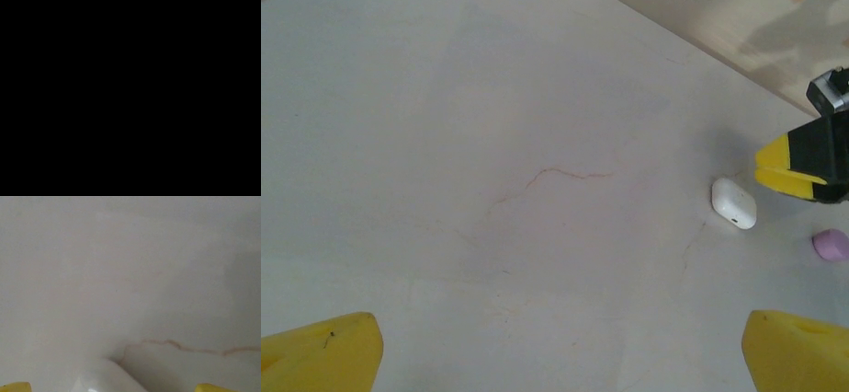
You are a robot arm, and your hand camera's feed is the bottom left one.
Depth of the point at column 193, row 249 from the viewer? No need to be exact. 11 centimeters
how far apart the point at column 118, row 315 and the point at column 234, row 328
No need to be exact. 6 centimeters
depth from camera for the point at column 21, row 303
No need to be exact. 17 centimeters
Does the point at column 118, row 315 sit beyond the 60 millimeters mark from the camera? Yep
